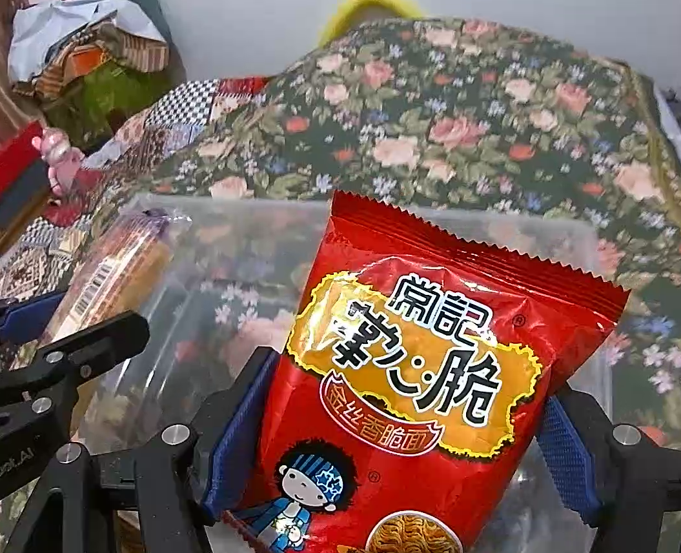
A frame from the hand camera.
Please tell me the depth of the bin located at (228, 293) as seen from the camera.
About 25.7 cm
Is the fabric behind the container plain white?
No, it is dark green with a floral pattern.
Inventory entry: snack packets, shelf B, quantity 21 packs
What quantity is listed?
21 packs
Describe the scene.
A black gripper with blue pads is at a shiny snack packet with Chinese lettering, above a clear plastic container. Another wrapped item lies at the left of the container. Floral and patchwork fabrics cover the area behind it.
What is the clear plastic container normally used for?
It is normally used for storing or holding items.
